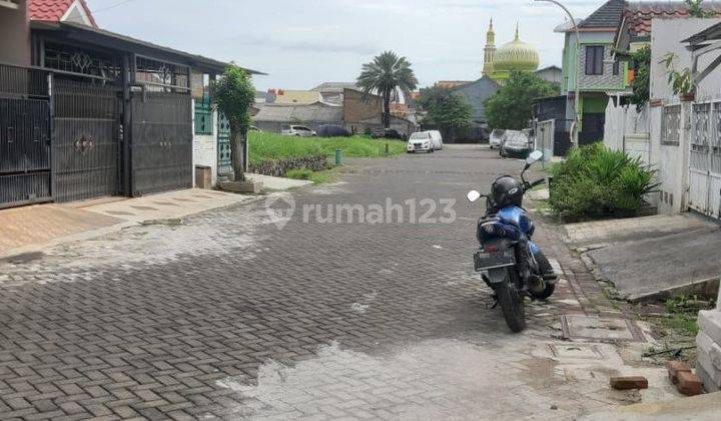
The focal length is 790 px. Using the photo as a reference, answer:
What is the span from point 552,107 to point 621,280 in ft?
145

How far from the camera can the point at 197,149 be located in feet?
67.7

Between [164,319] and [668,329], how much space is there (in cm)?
455

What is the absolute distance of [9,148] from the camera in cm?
1265

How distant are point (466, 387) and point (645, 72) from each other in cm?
1550

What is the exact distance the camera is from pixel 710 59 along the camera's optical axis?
1210cm

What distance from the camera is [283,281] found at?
916 cm

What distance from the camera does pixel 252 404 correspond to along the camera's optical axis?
5.04 metres

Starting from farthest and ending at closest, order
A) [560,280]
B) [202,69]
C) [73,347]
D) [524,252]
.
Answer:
[202,69] > [560,280] > [524,252] > [73,347]

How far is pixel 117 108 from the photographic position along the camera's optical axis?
16.7 meters

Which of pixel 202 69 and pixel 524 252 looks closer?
pixel 524 252

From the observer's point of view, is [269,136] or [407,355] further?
[269,136]

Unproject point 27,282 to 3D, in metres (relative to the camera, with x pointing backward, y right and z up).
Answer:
(-8.71, -3.66, -0.79)

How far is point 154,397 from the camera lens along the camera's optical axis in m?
5.10

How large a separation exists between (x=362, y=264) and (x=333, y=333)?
365 centimetres

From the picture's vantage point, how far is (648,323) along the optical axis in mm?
7430

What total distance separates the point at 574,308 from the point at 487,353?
6.85 ft

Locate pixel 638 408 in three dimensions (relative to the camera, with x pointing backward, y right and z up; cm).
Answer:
(-474, 166, -118)

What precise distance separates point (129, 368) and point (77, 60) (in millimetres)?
12126

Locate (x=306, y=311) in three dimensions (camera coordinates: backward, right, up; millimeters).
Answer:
(-7629, -516, -970)

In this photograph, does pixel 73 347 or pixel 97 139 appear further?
pixel 97 139

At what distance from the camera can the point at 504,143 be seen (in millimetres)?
48469

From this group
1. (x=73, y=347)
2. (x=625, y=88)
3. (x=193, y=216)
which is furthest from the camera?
(x=625, y=88)
